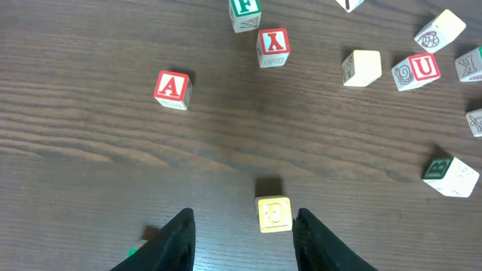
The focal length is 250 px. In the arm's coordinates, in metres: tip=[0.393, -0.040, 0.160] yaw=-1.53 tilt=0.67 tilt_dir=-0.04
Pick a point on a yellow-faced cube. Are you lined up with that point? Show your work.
Yellow-faced cube: at (275, 214)
Where the gripper would land, going straight down: (230, 200)
Gap right in the image: about 0.041 m
Gap up in the image: about -0.012 m
Image right, in the arm's axes = (cos(yaw), sin(yaw)) = (cos(-1.53), sin(-1.53)) = (0.041, -0.999)
Image up, in the arm's axes = (-sin(yaw), cos(yaw)) = (0.999, 0.041)
Move = gap right * image right + gap up * image up = 0.041 * (0.041, -0.999) + (-0.012) * (0.999, 0.041) = (-0.010, -0.041) m
Target = tip + move = (0.393, -0.040) + (-0.010, -0.041) = (0.383, -0.081) m
Distance to move = sqrt((-0.010)^2 + (-0.041)^2) = 0.042 m
Lined up (within 0.02 m)? 0.042 >= 0.02, so no
